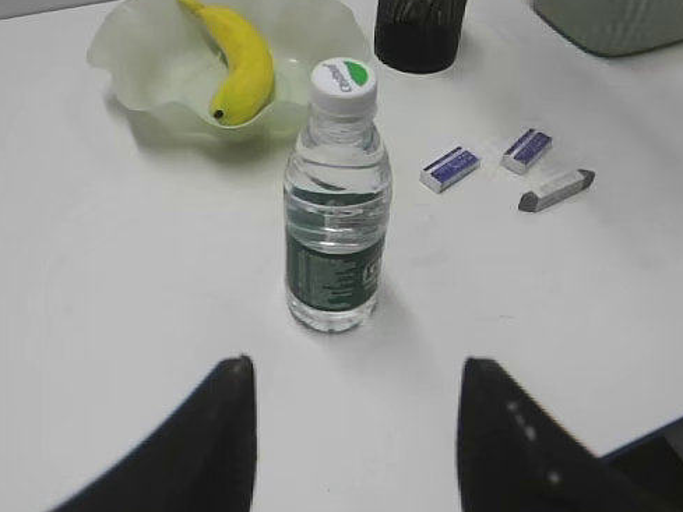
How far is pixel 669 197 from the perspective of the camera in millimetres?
517

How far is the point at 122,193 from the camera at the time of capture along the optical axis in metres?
0.49

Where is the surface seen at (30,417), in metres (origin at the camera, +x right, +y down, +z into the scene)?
(-0.169, 0.088, 0.381)

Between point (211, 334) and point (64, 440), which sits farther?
point (211, 334)

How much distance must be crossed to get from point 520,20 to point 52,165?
0.46 meters

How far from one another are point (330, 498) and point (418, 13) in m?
0.39

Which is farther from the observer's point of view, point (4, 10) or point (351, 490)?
point (4, 10)

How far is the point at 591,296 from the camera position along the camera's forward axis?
0.45 meters

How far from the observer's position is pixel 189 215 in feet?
1.58

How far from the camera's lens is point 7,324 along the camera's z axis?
419mm

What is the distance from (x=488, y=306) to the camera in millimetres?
444

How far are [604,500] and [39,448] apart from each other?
14.01 inches

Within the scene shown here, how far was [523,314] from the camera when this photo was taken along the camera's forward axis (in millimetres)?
440

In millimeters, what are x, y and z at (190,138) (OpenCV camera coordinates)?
(-118, -92, 536)

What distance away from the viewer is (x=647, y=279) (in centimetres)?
46.4

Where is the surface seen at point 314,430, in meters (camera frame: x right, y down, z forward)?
(-0.015, 0.096, 0.383)

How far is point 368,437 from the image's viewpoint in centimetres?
38.2

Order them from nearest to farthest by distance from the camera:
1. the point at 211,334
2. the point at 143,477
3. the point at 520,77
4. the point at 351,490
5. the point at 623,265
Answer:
the point at 143,477 → the point at 351,490 → the point at 211,334 → the point at 623,265 → the point at 520,77

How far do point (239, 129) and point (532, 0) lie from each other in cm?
38.9

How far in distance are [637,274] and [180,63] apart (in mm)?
405

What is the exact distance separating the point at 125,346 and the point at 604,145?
0.39 metres

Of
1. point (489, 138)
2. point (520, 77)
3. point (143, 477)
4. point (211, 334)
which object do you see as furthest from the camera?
point (520, 77)

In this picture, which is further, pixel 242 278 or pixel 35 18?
pixel 35 18
